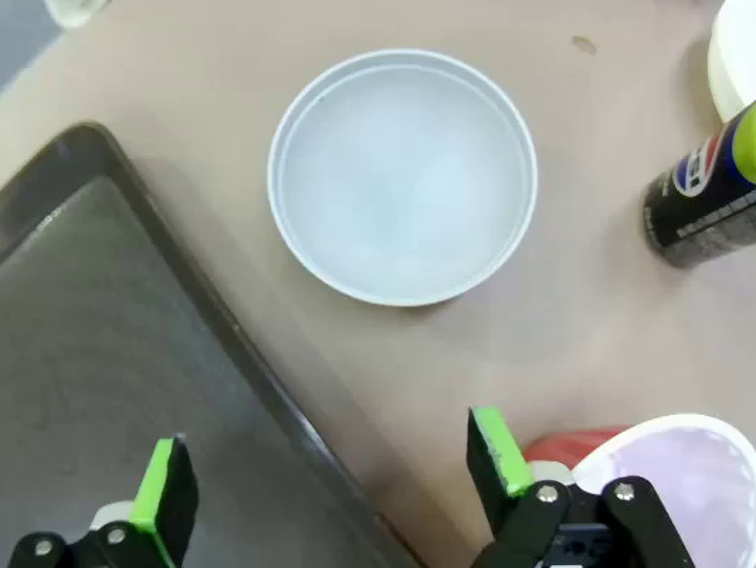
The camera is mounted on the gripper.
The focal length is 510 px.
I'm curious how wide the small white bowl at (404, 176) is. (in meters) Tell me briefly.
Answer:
0.110 m
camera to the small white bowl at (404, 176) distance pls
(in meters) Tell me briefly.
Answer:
Maybe 0.252 m.
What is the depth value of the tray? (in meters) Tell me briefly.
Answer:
That's 0.258 m.
